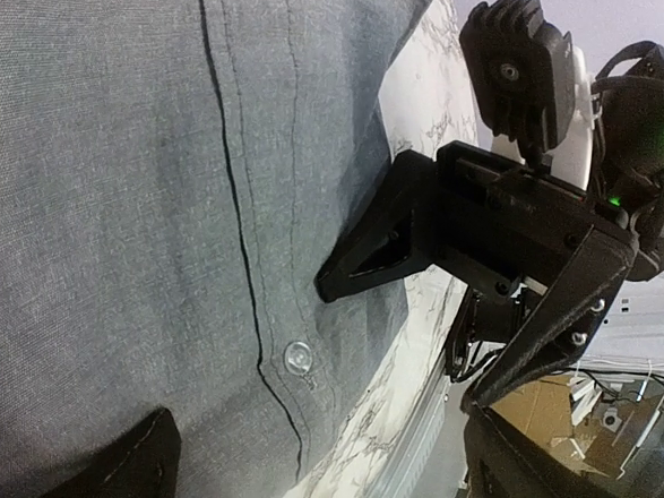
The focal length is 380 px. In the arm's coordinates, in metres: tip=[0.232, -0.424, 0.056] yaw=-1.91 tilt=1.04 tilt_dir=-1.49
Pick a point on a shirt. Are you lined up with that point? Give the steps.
Shirt: pixel (97, 185)
Going straight down, the gripper lands at: (224, 399)
Error right in the picture ≈ -0.040 m
Error up in the picture ≈ 0.066 m
Picture right, in the arm's axes = (cos(yaw), sin(yaw)) = (cos(-1.91), sin(-1.91)) = (-0.333, -0.943)
Picture up, in the arm's axes = (-sin(yaw), cos(yaw)) = (0.943, -0.333)
Move = error right × picture right + error up × picture up = -0.040 × (-0.333, -0.943) + 0.066 × (0.943, -0.333) = (0.076, 0.016) m
Target = tip + move = (0.232, -0.424) + (0.076, 0.016) = (0.308, -0.408) m
Distance to move = √(0.076² + 0.016²) = 0.078 m
Lined up (within 0.02 m)? 0.078 ≥ 0.02, so no
